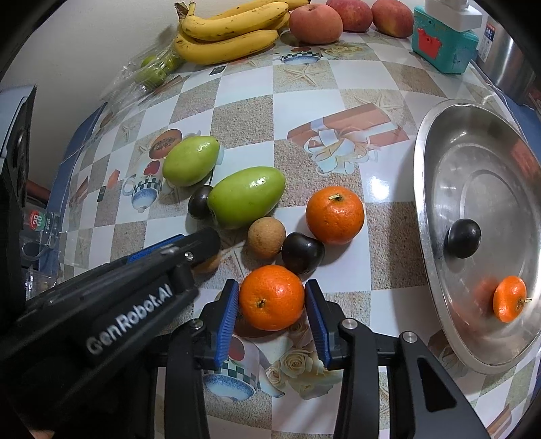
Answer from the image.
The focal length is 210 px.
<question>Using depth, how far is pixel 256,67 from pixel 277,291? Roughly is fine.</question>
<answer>Roughly 0.25 metres in a straight line.</answer>
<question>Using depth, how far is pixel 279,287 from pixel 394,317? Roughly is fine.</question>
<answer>Roughly 0.08 metres in a straight line.</answer>
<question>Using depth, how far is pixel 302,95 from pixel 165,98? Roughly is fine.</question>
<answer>Roughly 0.21 metres in a straight line.</answer>
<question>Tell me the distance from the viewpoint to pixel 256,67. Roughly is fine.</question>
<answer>Maybe 0.20 metres.</answer>
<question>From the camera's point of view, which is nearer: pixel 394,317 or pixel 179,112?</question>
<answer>That's pixel 394,317.</answer>
